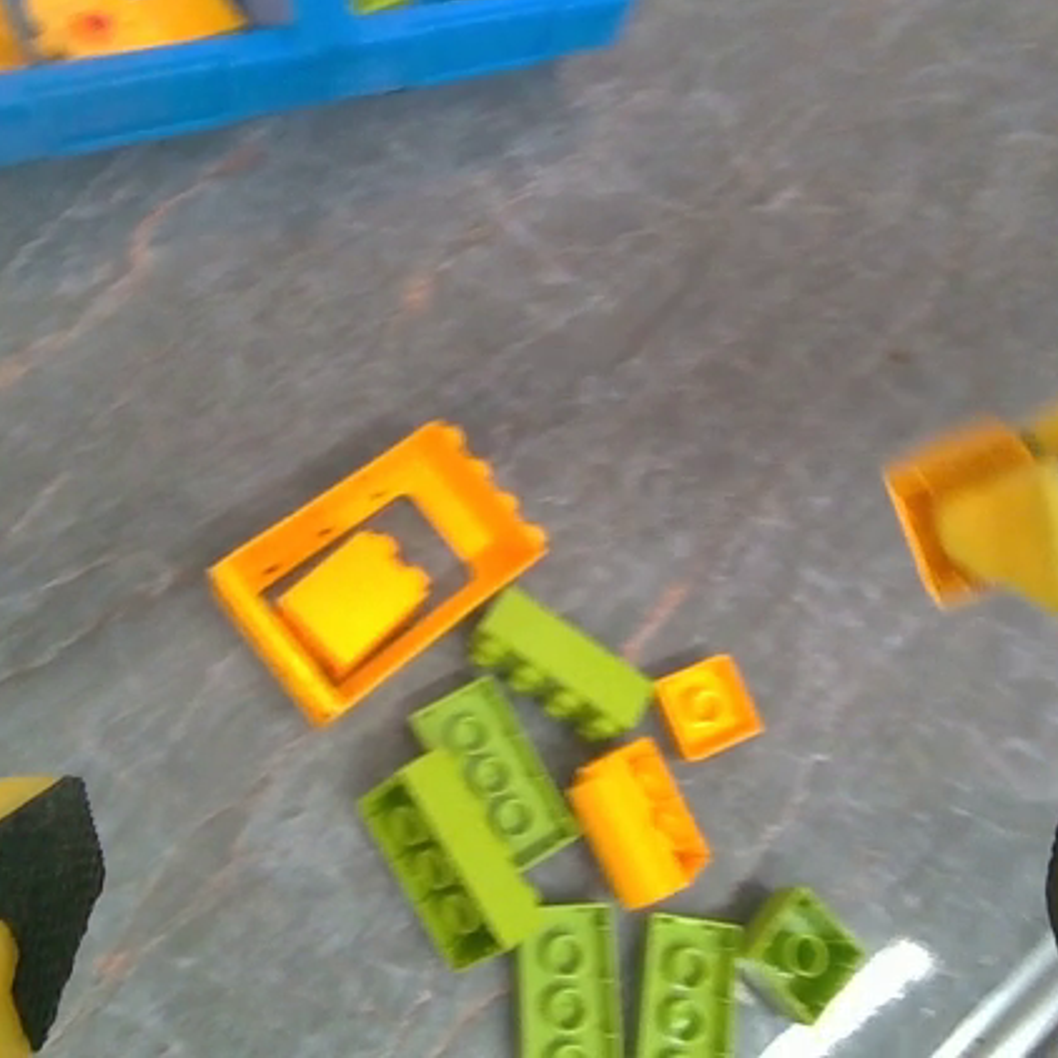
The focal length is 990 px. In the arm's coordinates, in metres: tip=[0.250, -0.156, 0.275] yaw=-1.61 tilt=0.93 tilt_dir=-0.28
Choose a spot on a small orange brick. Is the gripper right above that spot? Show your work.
Small orange brick: at (705, 700)
Spot straight below the gripper: (343, 899)
Error right in the image ≈ 0.129 m
Error up in the image ≈ 0.069 m
Image right, in the arm's axes = (cos(yaw), sin(yaw)) = (cos(-1.61), sin(-1.61)) = (-0.039, -0.999)
Image up, in the arm's axes = (-sin(yaw), cos(yaw)) = (0.999, -0.039)
Move = error right × image right + error up × image up = 0.129 × (-0.039, -0.999) + 0.069 × (0.999, -0.039) = (0.064, -0.132) m
Target = tip + move = (0.250, -0.156) + (0.064, -0.132) = (0.314, -0.288) m
Distance to move = √(0.064² + (-0.132)²) = 0.147 m
Lined up (within 0.02 m)? 0.147 ≥ 0.02, so no
